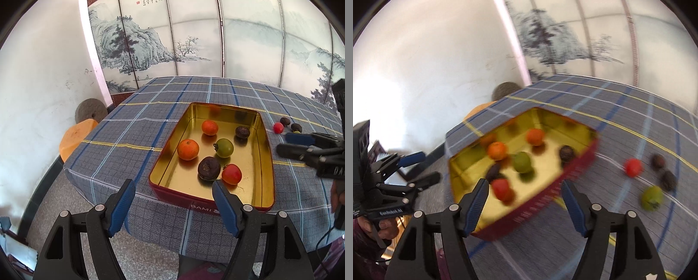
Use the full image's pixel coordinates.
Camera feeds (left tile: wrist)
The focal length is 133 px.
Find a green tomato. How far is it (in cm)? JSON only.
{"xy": [224, 147], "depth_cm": 22.5}
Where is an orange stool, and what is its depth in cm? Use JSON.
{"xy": [76, 138], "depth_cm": 67.0}
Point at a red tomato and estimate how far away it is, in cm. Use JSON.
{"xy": [232, 174], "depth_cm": 18.7}
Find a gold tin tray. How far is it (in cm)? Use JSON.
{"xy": [266, 151], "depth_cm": 19.4}
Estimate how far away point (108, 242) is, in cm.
4.7
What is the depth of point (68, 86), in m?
1.039
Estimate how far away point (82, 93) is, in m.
1.262
